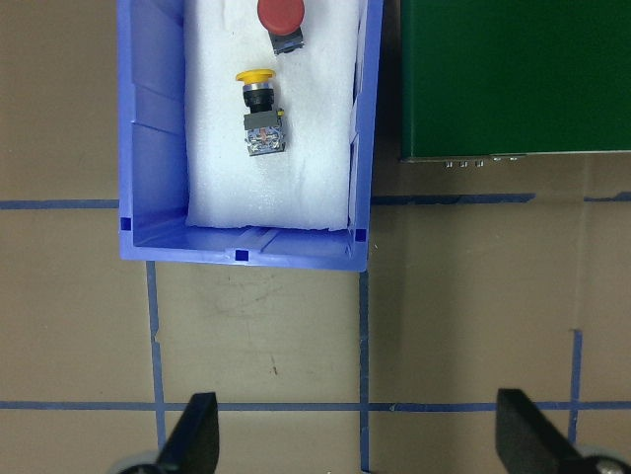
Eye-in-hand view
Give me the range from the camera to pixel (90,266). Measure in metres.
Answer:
About 0.521 m
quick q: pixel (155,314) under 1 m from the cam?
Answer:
Yep
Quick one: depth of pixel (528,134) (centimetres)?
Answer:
About 41.3 cm
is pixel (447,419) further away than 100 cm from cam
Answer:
Nope
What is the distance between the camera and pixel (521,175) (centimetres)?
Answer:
About 49.0 cm
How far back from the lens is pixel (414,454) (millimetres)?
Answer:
About 538 mm
